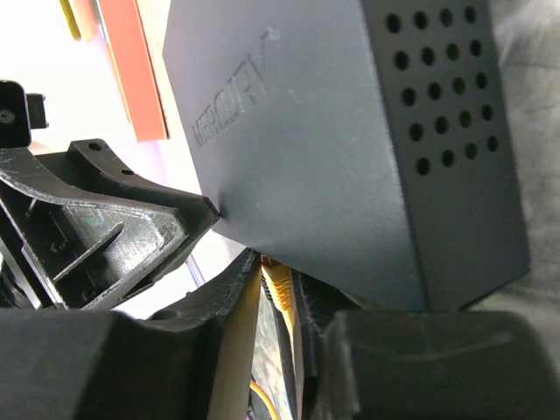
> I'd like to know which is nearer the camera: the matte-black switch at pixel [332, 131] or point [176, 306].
The matte-black switch at pixel [332, 131]
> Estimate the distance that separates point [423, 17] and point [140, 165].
Approximately 26.8 inches
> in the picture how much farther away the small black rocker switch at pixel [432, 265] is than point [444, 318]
I can't spot any small black rocker switch.
